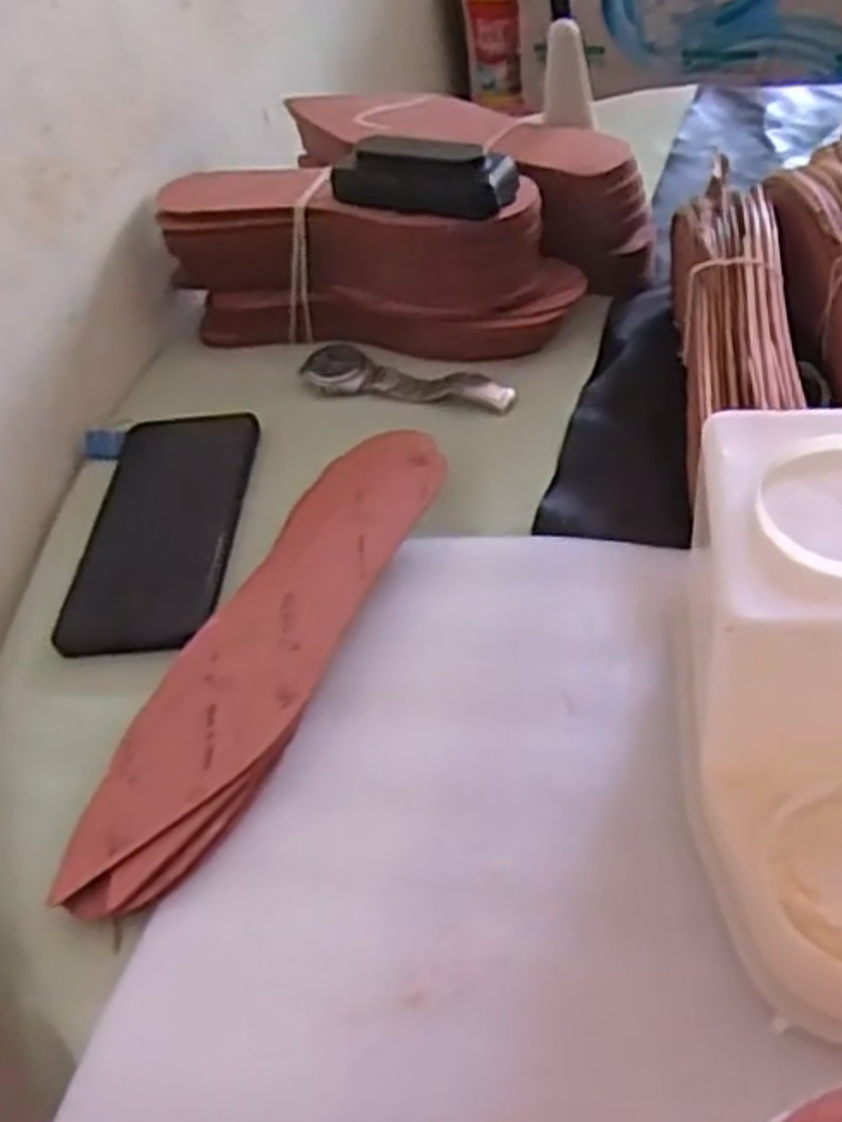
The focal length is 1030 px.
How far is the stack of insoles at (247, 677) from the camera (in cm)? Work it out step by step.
Opposite edges: (404, 430), (89, 921)
Physical size ≈ 27.3 cm
Size in pixels = √((404 - 89)² + (921 - 430)²) = 583 px
Depth = focal length · physical size / size in pixels = 1030 · 27.3 / 583 = 48.2 cm
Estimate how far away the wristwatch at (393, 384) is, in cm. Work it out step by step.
Opposite edges: (299, 367), (515, 389)
Physical size ≈ 13.1 cm
Size in pixels = √((515 - 299)² + (389 - 367)²) = 217 px
Depth = focal length · physical size / size in pixels = 1030 · 13.1 / 217 = 62.2 cm
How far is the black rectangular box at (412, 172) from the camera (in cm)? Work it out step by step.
Opposite edges: (332, 168), (519, 187)
Physical size ≈ 11.1 cm
Size in pixels = √((519 - 332)² + (187 - 168)²) = 188 px
Depth = focal length · physical size / size in pixels = 1030 · 11.1 / 188 = 60.8 cm
